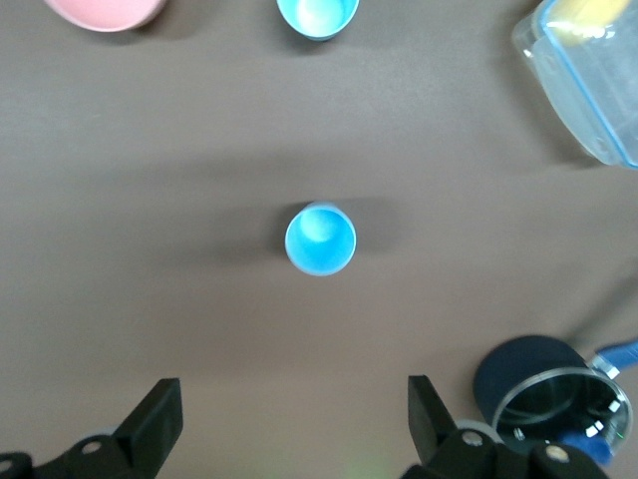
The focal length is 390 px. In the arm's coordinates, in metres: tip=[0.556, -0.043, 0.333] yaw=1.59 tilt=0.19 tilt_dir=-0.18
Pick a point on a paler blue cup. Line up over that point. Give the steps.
Paler blue cup: pixel (320, 235)
Going straight down, the gripper lands at: (319, 209)
Gap right in the image ≈ 0.000 m
Gap up in the image ≈ -0.033 m
Image right, in the arm's axes = (cos(yaw), sin(yaw)) = (cos(1.59), sin(1.59)) = (-0.019, 1.000)
Image up, in the arm's axes = (-sin(yaw), cos(yaw)) = (-1.000, -0.019)
Move = gap right × image right + gap up × image up = 0.000 × (-0.019, 1.000) + (-0.033) × (-1.000, -0.019) = (0.033, 0.001) m
Target = tip + move = (0.556, -0.043) + (0.033, 0.001) = (0.589, -0.042) m
Length of the move = √(0.033² + 0.001²) = 0.033 m
Lined up before the move (within 0.02 m)? 0.033 ≥ 0.02, so no
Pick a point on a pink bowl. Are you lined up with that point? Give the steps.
Pink bowl: pixel (98, 15)
Going straight down, the gripper lands at: (319, 209)
Gap right in the image ≈ -0.229 m
Gap up in the image ≈ 0.215 m
Image right, in the arm's axes = (cos(yaw), sin(yaw)) = (cos(1.59), sin(1.59)) = (-0.019, 1.000)
Image up, in the arm's axes = (-sin(yaw), cos(yaw)) = (-1.000, -0.019)
Move = gap right × image right + gap up × image up = -0.229 × (-0.019, 1.000) + 0.215 × (-1.000, -0.019) = (-0.211, -0.233) m
Target = tip + move = (0.556, -0.043) + (-0.211, -0.233) = (0.345, -0.276) m
Length of the move = √((-0.211)² + (-0.233)²) = 0.314 m
Lined up (within 0.02 m)? 0.314 ≥ 0.02, so no
